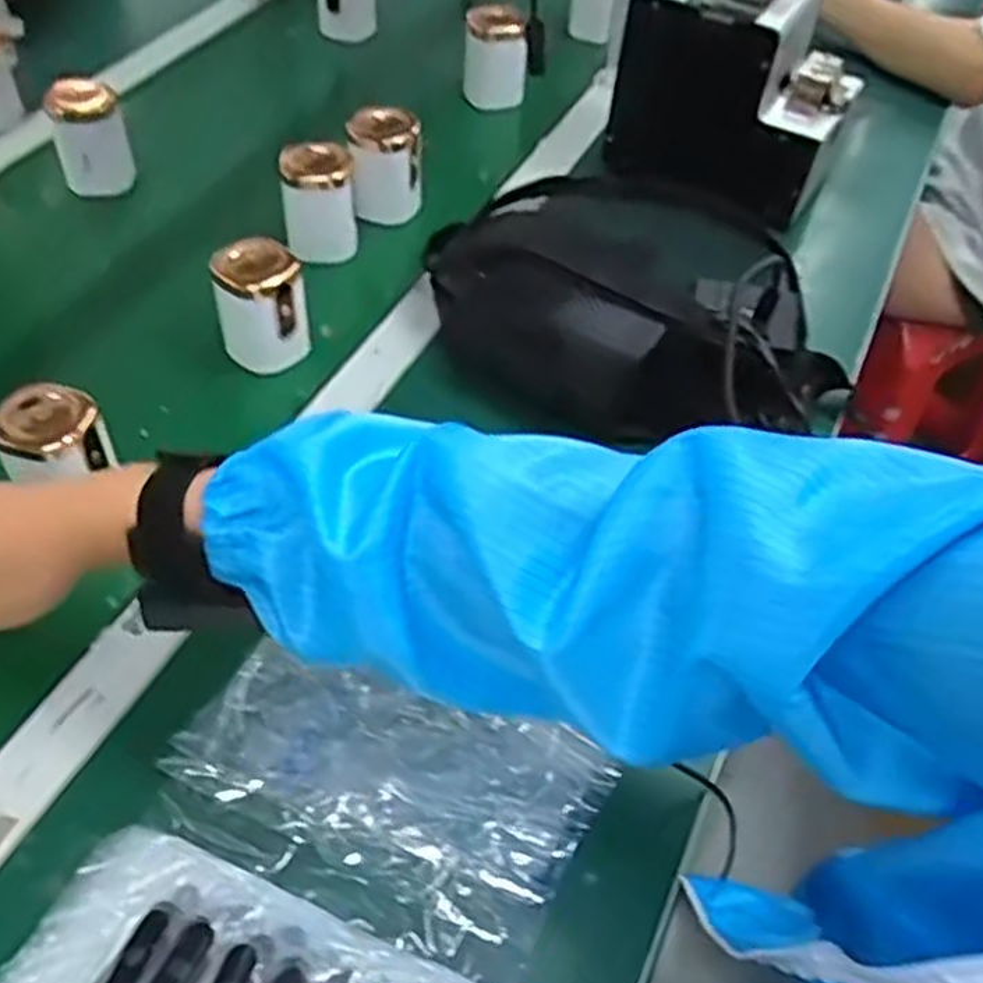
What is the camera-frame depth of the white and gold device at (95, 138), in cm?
79.7
